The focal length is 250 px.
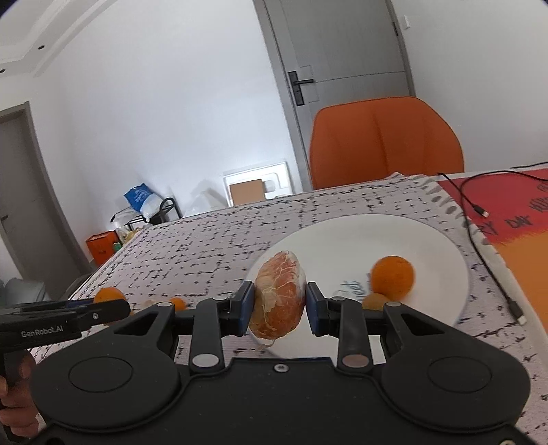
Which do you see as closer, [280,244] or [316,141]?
[280,244]

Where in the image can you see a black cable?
[476,205]

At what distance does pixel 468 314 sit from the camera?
0.170 meters

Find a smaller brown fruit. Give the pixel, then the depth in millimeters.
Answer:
[375,301], 189 millimeters

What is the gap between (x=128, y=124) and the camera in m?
1.694

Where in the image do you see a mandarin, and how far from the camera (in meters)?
[392, 276], 0.198 meters

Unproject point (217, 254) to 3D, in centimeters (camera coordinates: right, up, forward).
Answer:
(-9.5, -4.3, 37.2)

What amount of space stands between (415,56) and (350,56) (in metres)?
0.420

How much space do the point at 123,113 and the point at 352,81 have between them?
175.1 centimetres

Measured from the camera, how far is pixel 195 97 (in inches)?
61.85

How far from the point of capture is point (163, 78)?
1.509 metres

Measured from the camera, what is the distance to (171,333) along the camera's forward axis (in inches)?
3.03

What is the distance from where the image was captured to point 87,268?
2225 mm

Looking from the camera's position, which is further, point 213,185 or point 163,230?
point 213,185

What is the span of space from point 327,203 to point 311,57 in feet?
4.565

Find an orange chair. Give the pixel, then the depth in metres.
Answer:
(387,140), 0.703 metres

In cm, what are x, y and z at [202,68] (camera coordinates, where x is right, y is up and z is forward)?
(-54.0, 108.9, 146.6)

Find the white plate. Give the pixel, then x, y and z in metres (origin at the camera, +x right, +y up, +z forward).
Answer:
(427, 246), at (0.148, -0.021, 0.228)

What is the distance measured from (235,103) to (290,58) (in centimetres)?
48.4

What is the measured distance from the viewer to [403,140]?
68.4cm

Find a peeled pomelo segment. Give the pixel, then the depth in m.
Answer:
[279, 295], 0.123 m

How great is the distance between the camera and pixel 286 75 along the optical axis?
143.7 cm
